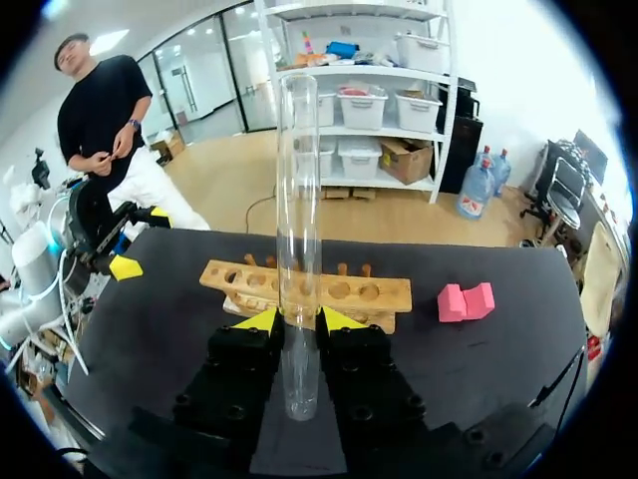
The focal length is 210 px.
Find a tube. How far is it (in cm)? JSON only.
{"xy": [297, 130], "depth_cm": 10.6}
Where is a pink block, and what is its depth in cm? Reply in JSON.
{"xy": [453, 309], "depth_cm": 20.8}
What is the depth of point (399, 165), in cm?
136.2
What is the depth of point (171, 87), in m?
2.842
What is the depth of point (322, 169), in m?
1.514
